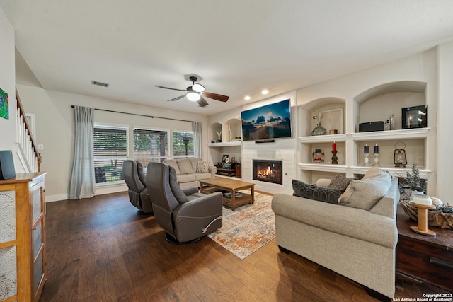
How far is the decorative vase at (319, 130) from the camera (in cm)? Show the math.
Edges: (311, 132), (327, 132)
Physical size ≈ 38.1 cm
Size in pixels = 327 - 311 = 16 px
Focal length ≈ 170 px
Distance = focal length · physical size / size in pixels = 170 · 38.1 / 16 = 404.8 cm
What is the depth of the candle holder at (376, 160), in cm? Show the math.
Edges: (375, 153), (375, 166)
Physical size ≈ 27.4 cm
Size in pixels = 166 - 153 = 13 px
Distance = focal length · physical size / size in pixels = 170 · 27.4 / 13 = 358.3 cm
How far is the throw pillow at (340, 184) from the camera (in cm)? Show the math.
Edges: (327, 187), (357, 178)
Physical size ≈ 43.3 cm
Size in pixels = √((357 - 327)² + (187 - 178)²) = 31 px
Distance = focal length · physical size / size in pixels = 170 · 43.3 / 31 = 237.5 cm
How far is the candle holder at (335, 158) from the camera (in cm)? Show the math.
Edges: (334, 150), (334, 164)
Physical size ≈ 33.7 cm
Size in pixels = 164 - 150 = 14 px
Distance = focal length · physical size / size in pixels = 170 · 33.7 / 14 = 409.2 cm
